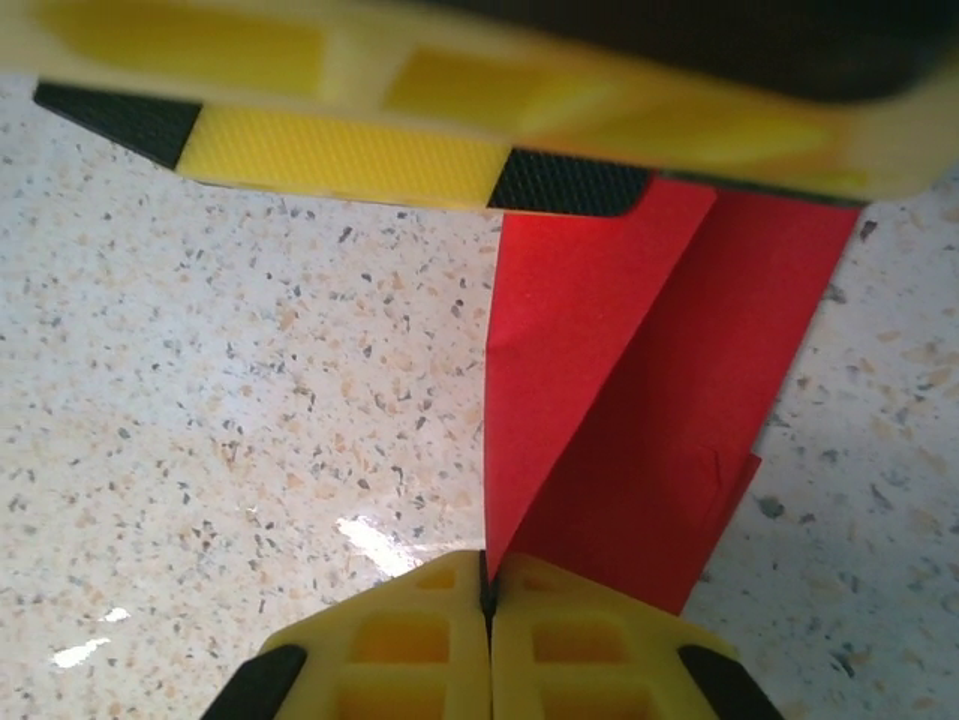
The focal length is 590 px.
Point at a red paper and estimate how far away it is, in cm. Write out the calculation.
Position in the image: (648, 329)
Edge pixels: (488, 367), (767, 411)
Span in the image = sqrt((767 - 488)^2 + (411 - 367)^2) = 282 px
True span: about 5.1 cm
Distance = focal length * true span / span in the image = 590 * 5.1 / 282 = 10.7 cm
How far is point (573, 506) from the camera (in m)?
0.106
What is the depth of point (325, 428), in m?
0.131
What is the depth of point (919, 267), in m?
0.092
